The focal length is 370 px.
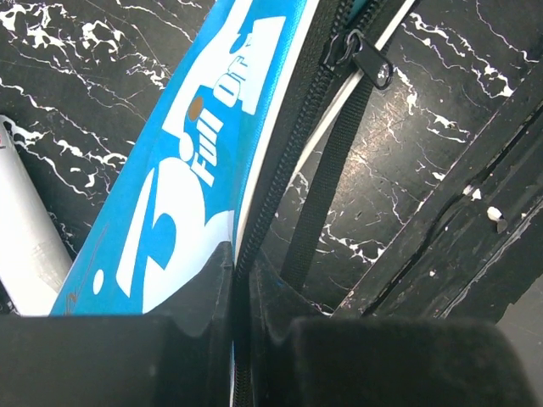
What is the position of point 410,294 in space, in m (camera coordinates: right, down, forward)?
(0.156, 0.103, 0.425)

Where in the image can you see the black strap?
(327, 181)

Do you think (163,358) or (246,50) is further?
(246,50)

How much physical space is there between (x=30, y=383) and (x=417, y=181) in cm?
41.1

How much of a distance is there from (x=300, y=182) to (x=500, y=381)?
1.200 ft

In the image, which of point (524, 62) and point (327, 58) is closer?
point (327, 58)

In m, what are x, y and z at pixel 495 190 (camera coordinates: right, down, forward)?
(0.239, -0.014, 0.408)

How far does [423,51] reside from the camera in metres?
0.38

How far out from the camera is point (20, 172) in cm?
34.0

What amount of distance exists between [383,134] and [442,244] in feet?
0.46

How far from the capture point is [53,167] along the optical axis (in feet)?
1.25

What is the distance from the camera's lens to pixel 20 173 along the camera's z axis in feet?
1.12

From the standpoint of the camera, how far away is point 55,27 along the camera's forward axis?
359mm

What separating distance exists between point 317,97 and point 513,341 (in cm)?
46.2

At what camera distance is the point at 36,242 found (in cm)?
34.5

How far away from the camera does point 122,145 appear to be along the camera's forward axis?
1.248 feet

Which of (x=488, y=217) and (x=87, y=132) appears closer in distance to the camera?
(x=87, y=132)

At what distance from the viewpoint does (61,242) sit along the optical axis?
0.37 meters
